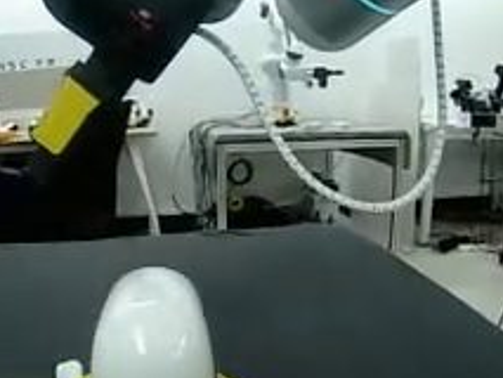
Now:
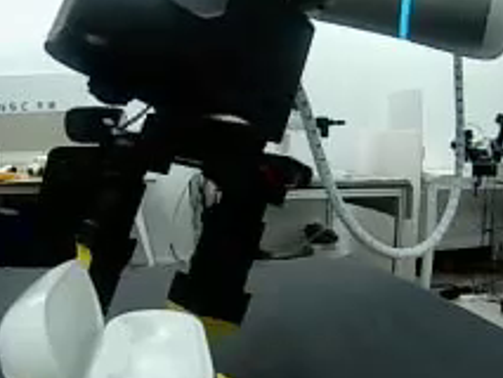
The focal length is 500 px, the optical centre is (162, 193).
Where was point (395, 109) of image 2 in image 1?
[393, 59]
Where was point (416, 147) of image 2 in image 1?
[415, 97]
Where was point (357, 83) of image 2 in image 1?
hidden
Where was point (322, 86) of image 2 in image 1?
hidden
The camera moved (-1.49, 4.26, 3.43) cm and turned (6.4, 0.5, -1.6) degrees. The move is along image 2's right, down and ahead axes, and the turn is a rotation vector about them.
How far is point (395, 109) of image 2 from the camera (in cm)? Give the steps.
In image 1: (393, 59)
Lens distortion: too large to triangulate
Depth ≈ 278.5 cm
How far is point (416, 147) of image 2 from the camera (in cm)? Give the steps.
In image 1: (415, 97)
Lens distortion: too large to triangulate
Depth ≈ 257.6 cm
